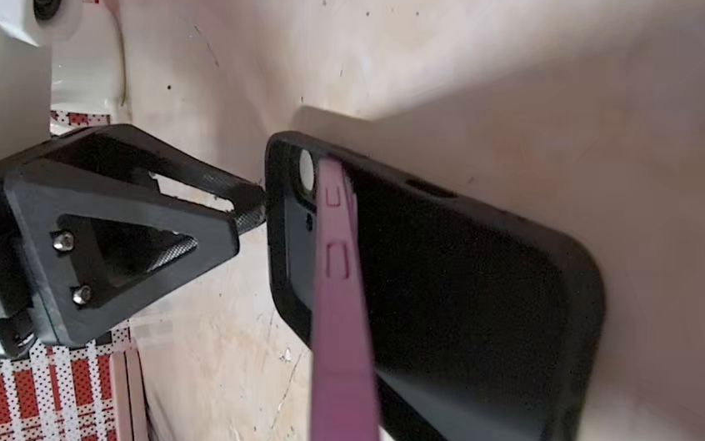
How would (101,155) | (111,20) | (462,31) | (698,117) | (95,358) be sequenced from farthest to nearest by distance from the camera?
(95,358)
(111,20)
(101,155)
(462,31)
(698,117)

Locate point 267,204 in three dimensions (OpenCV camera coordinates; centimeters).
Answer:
(-3.6, -0.5, 23.7)

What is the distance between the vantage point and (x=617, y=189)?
106 millimetres

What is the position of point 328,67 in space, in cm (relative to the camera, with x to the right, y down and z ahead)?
(-0.8, -4.8, 19.7)

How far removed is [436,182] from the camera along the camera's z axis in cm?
15.2

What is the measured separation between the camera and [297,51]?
0.219 m

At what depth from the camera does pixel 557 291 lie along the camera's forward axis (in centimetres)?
11.3

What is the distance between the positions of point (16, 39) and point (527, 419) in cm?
20.9

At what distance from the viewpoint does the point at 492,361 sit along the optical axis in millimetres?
134

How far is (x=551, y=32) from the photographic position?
0.382ft

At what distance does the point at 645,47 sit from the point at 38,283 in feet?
0.681

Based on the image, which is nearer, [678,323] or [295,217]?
[678,323]

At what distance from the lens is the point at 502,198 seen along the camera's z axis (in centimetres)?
13.2

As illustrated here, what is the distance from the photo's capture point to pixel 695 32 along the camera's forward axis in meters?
0.093

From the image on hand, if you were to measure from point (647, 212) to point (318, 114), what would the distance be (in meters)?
0.130

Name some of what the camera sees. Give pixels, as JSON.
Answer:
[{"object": "purple-edged dark-screen phone", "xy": [347, 396]}]

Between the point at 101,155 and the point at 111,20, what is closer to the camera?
the point at 101,155
